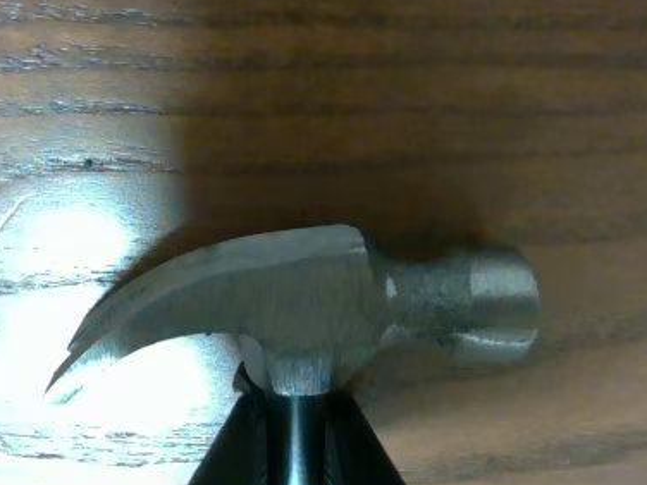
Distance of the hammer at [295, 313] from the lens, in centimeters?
7.3 centimeters

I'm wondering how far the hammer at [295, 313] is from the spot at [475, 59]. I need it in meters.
0.041 meters

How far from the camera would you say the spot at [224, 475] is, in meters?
0.067 meters

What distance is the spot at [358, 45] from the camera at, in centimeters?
7.3 centimeters

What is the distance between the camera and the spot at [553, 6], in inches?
2.9 inches

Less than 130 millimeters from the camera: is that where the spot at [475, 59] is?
yes

